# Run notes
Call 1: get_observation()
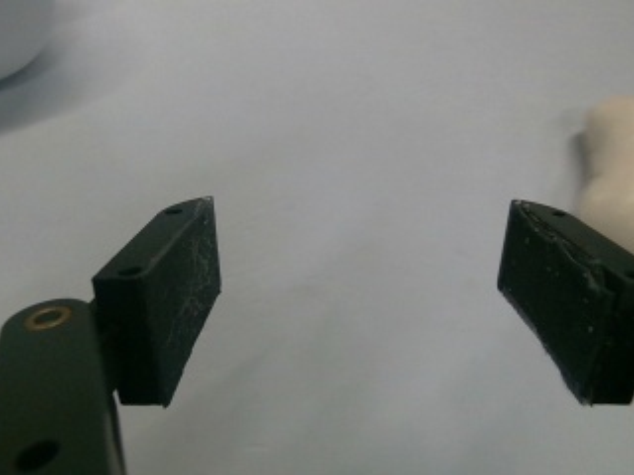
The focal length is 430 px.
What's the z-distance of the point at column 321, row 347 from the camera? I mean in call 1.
15.6 cm
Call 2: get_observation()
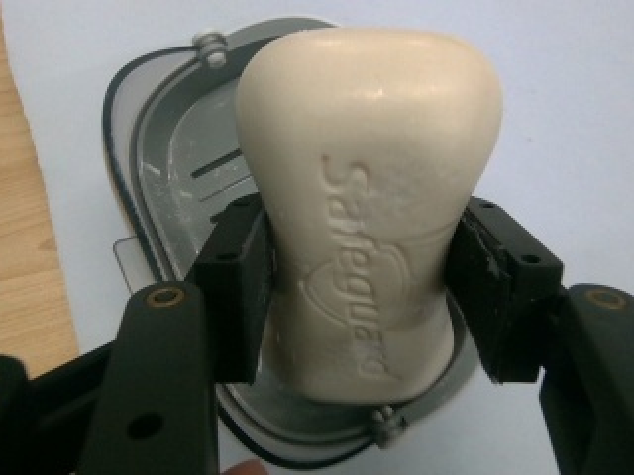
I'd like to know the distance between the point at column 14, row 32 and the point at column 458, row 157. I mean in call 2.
18.2 cm
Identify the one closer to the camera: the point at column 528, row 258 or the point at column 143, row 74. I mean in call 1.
The point at column 528, row 258
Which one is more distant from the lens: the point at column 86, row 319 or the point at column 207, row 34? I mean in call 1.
The point at column 207, row 34
